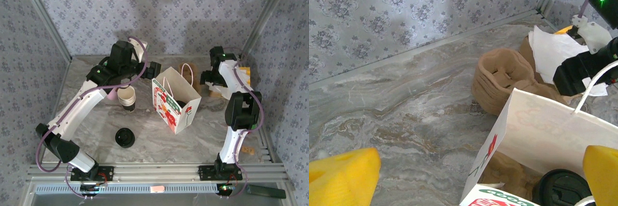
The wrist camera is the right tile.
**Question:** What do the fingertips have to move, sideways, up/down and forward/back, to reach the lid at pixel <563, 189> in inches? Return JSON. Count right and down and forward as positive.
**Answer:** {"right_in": 4.8, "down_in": 7.7, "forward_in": 5.1}

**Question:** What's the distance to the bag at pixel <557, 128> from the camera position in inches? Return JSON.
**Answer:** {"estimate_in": 10.2}

